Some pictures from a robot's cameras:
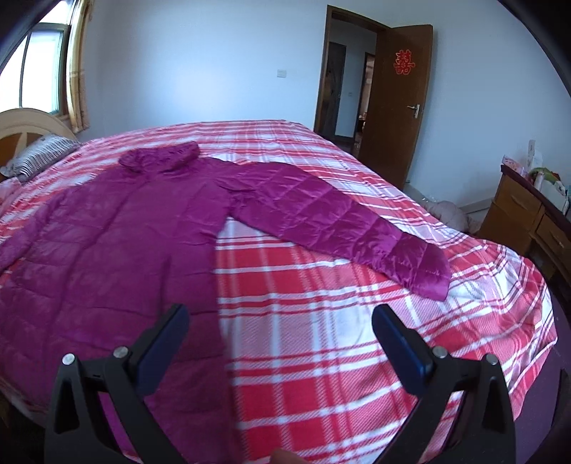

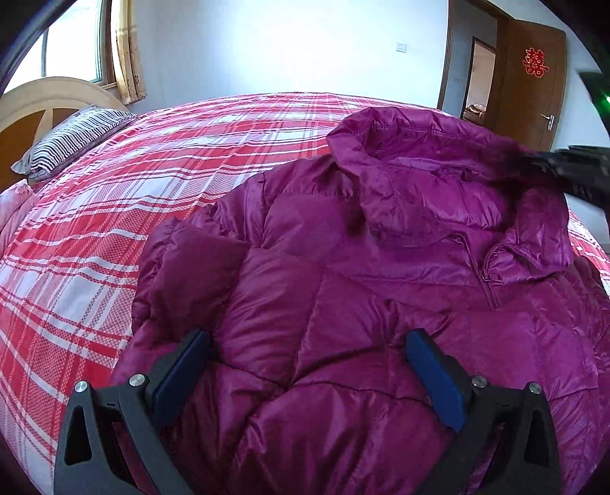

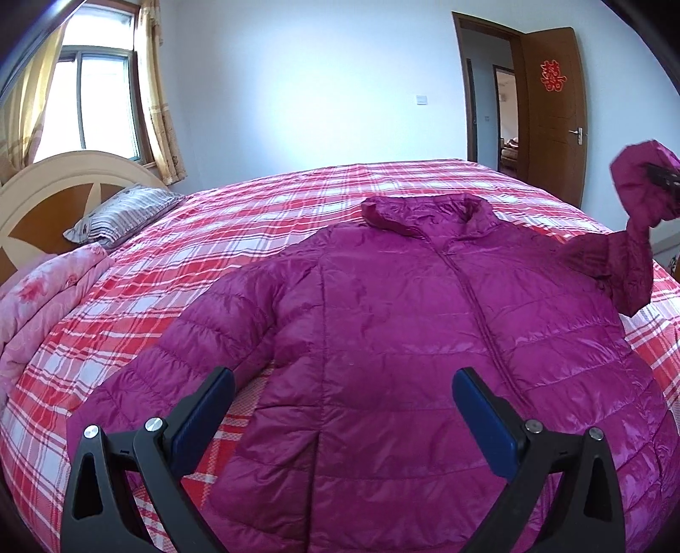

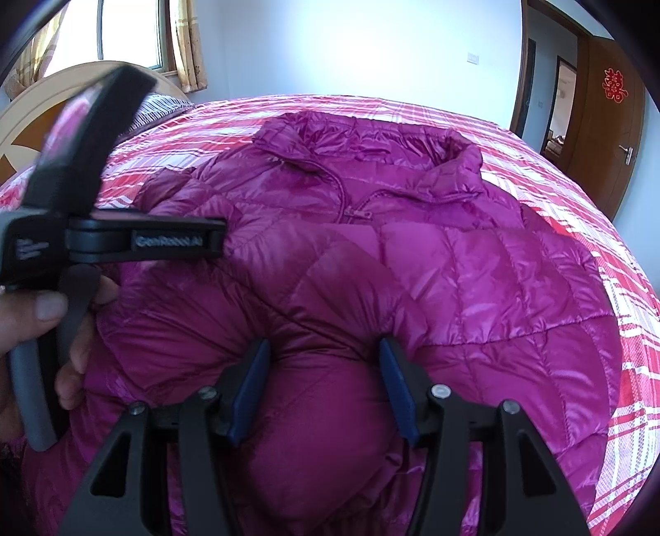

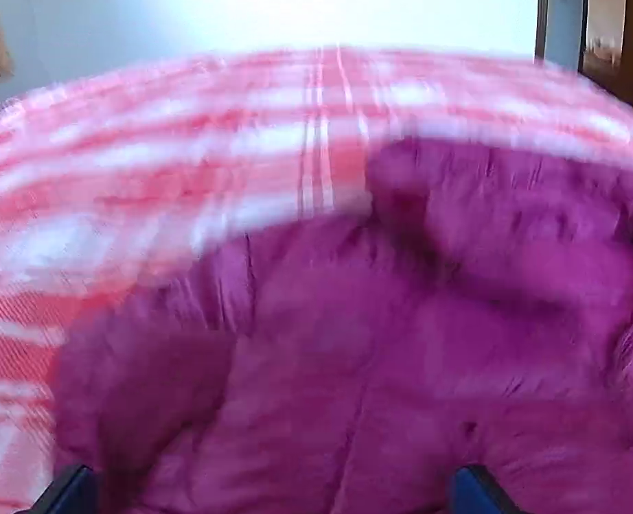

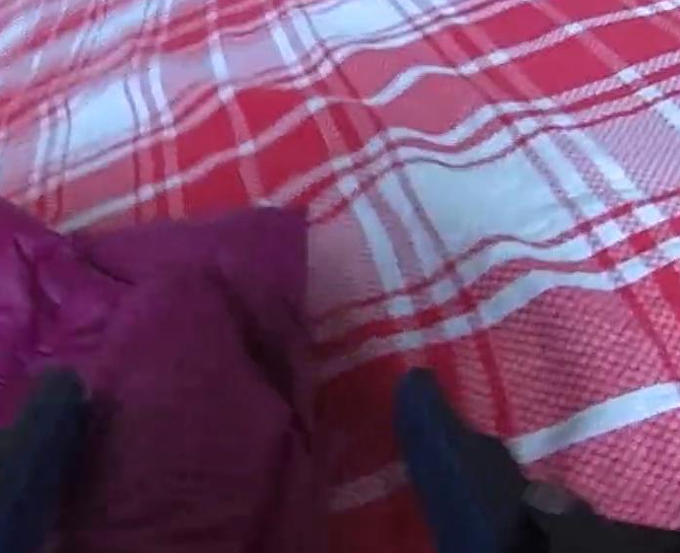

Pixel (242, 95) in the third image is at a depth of 160 cm.
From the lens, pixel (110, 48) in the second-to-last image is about 169 cm away.
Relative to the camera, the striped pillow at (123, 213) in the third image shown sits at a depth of 75 cm.
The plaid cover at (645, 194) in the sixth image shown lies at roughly 17 cm from the camera.
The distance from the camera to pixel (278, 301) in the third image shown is 26 cm.
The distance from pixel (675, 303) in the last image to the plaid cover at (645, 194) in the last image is 4 cm.
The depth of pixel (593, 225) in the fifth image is 22 cm.
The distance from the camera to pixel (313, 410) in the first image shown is 14 cm.
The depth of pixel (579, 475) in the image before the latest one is 10 cm.
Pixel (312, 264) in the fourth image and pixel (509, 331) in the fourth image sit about 11 cm from each other.
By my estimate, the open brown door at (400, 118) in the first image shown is 176 cm from the camera.
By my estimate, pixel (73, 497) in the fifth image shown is 7 cm from the camera.
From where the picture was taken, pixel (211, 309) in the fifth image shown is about 16 cm away.
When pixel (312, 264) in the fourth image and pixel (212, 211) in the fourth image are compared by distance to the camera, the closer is pixel (312, 264) in the fourth image.
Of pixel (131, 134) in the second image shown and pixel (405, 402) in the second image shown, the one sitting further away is pixel (131, 134) in the second image shown.
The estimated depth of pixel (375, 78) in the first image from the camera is 191 cm.
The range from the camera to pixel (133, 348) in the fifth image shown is 14 cm.
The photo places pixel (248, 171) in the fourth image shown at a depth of 21 cm.
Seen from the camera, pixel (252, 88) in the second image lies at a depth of 147 cm.
